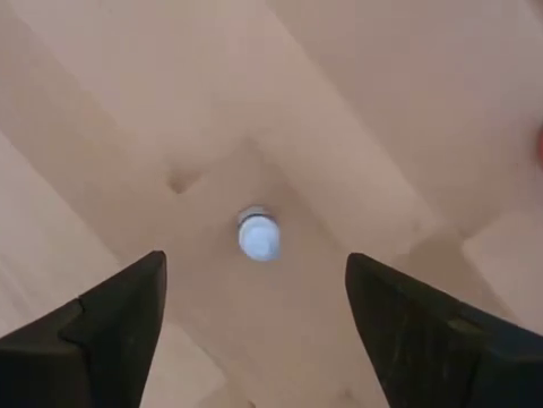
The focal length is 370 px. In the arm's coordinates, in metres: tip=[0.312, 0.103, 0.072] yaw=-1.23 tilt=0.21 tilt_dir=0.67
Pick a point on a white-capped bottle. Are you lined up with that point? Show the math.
White-capped bottle: pixel (258, 237)
Going straight down, the gripper lands at: (262, 233)
Gap right in the picture ≈ -0.002 m
Gap up in the picture ≈ -0.002 m
Picture right, in the arm's axes = (cos(yaw), sin(yaw)) = (cos(-1.23), sin(-1.23)) = (0.334, -0.942)
Picture up, in the arm's axes = (-sin(yaw), cos(yaw)) = (0.942, 0.334)
Move = gap right × picture right + gap up × picture up = -0.002 × (0.334, -0.942) + (-0.002) × (0.942, 0.334) = (-0.003, 0.001) m
Goal = tip + move = (0.312, 0.103) + (-0.003, 0.001) = (0.309, 0.104) m
Length of the move = √((-0.003)² + 0.001²) = 0.003 m
Lined up (within 0.02 m)? 0.003 < 0.02, so yes
